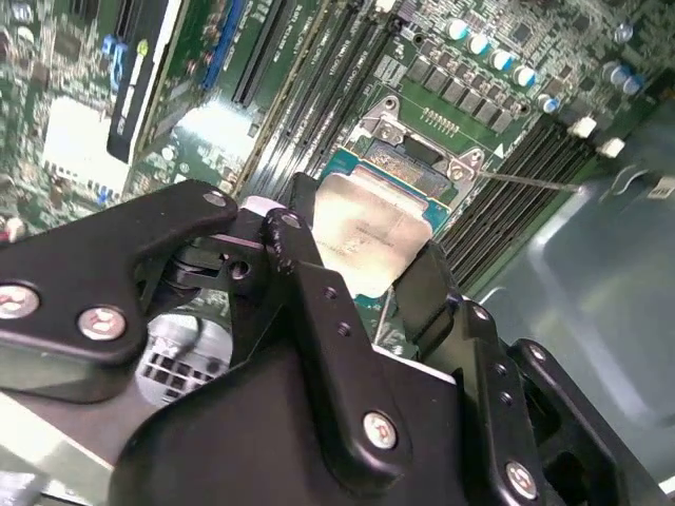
The real-world distance between the surface at (353, 140) and the surface at (143, 405) is approximately 18.7 cm.
In the real scene, the surface at (314, 374) and the surface at (299, 317) are separated by 1.3 cm, point to point.
Looking through the camera, the surface at (143, 405) is about 6.2 cm away.
In camera coordinates, the surface at (497, 203) has a depth of 24.3 cm.
The estimated distance from the surface at (497, 203) to the surface at (497, 267) is 4.7 cm.
The surface at (314, 374) lies at roughly 7.0 cm from the camera.
In camera coordinates, the surface at (393, 308) has a depth of 29.1 cm.
